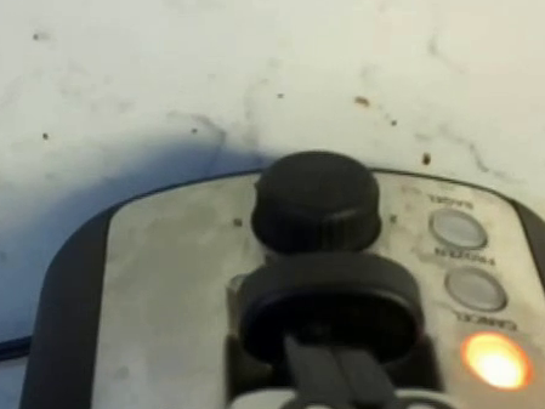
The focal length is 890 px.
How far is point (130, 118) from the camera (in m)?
0.235
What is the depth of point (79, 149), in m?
0.242
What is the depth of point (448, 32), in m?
0.214
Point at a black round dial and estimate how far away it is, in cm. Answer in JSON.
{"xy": [316, 204], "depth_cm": 18.7}
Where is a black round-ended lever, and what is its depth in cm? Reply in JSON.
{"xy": [330, 276], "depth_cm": 17.4}
